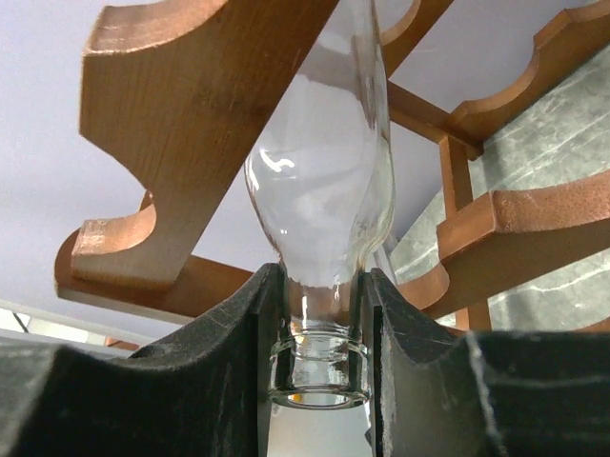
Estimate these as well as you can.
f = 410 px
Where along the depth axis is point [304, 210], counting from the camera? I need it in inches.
It's 5.4 in away.
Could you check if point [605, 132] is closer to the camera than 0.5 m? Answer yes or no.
Yes
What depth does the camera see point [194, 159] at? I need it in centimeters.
About 10.5 cm.
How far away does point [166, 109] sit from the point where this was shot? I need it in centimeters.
I'd estimate 9.1 cm.
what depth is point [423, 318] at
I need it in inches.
That's 3.7 in.
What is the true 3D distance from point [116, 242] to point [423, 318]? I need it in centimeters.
They're about 11.3 cm apart.
